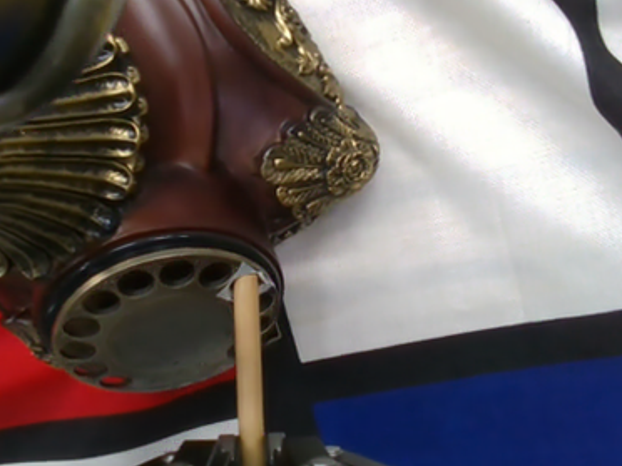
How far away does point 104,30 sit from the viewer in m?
0.10

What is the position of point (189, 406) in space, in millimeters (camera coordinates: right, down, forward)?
(-60, 86, 371)

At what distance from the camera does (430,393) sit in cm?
35.1

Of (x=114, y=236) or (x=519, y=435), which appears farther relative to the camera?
(x=519, y=435)

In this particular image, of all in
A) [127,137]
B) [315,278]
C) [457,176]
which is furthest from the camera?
[315,278]

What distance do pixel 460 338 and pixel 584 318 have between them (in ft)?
0.17

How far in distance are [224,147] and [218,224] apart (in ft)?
0.12

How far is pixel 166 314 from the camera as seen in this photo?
0.26 m

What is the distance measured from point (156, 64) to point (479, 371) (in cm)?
19.9

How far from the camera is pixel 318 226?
342mm

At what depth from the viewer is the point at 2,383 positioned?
0.38m

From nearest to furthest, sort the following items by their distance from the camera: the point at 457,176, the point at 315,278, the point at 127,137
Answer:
the point at 127,137, the point at 457,176, the point at 315,278

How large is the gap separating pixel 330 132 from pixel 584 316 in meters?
0.14

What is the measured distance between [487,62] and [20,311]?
8.60 inches

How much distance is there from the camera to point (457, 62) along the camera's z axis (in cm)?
31.5

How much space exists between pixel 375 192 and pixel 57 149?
0.502ft

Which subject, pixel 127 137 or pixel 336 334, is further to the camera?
pixel 336 334

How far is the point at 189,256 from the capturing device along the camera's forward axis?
0.24 m

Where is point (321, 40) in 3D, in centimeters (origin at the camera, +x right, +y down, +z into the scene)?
(0.4, -8.1, 32.0)

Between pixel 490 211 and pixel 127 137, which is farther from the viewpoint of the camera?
pixel 490 211

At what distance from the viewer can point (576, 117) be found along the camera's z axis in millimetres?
313

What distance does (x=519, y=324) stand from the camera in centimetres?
33.7

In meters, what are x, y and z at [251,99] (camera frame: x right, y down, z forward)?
(-0.022, -0.049, 0.278)
